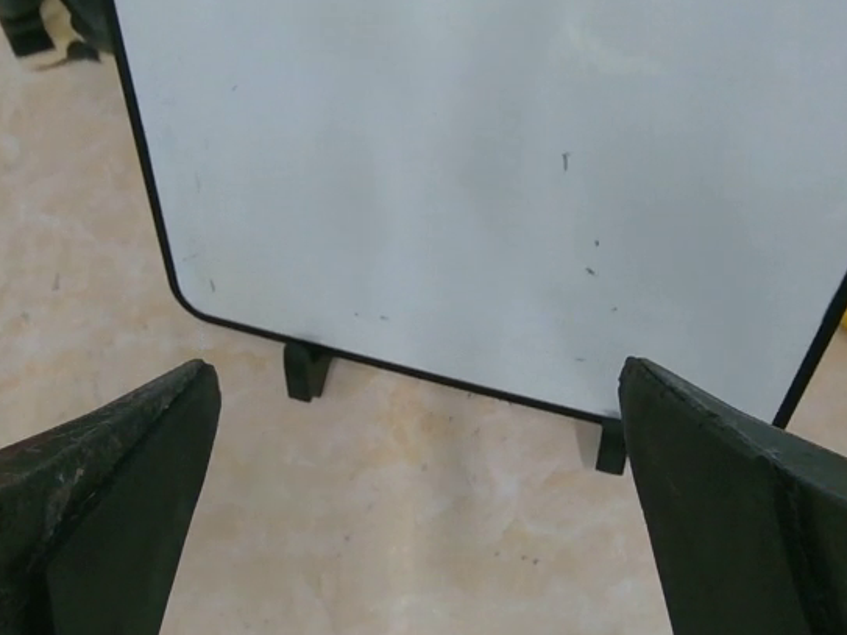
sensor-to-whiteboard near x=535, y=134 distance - 24cm
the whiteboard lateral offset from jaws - 4cm to the right
